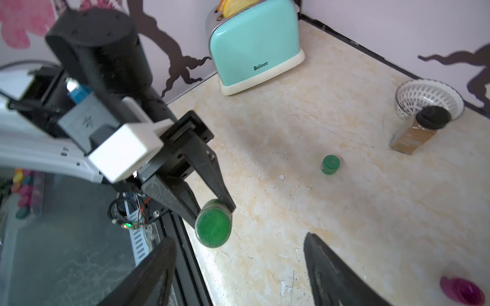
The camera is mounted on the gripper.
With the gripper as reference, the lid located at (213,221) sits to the left.
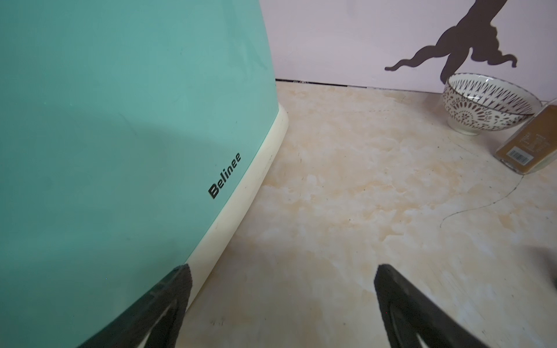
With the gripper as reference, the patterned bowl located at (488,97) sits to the right.
